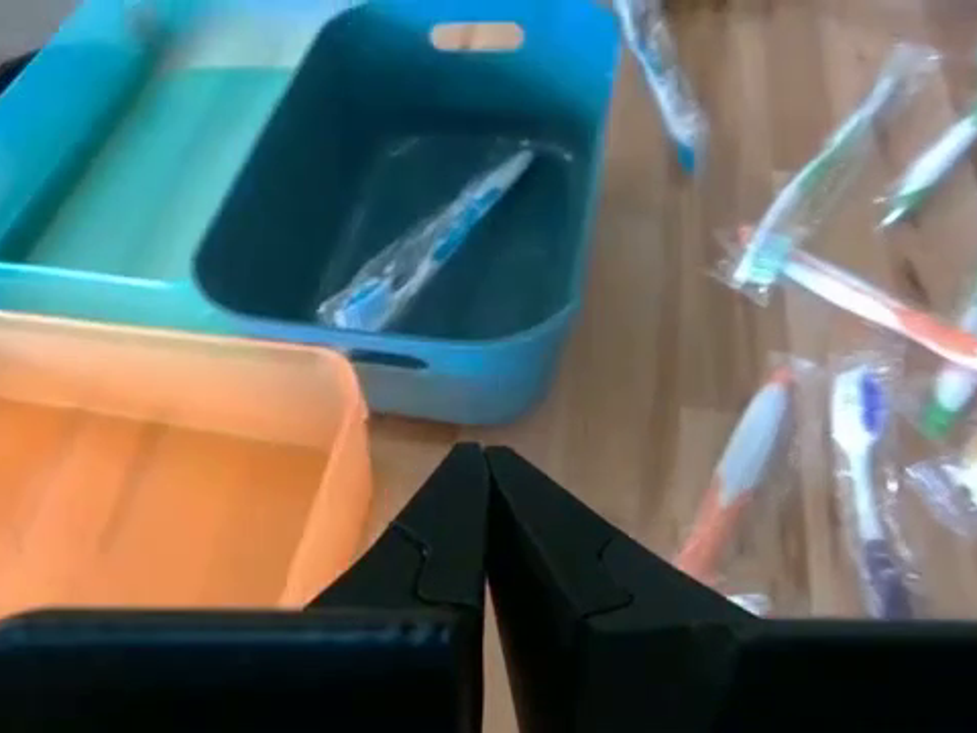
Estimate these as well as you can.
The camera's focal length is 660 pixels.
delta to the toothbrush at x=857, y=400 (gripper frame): Right by 15.7 cm, down by 4.0 cm, forward by 13.6 cm.
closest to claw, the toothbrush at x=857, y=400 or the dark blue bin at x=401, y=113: The toothbrush.
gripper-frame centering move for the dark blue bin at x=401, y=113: Left by 2.2 cm, up by 6.6 cm.
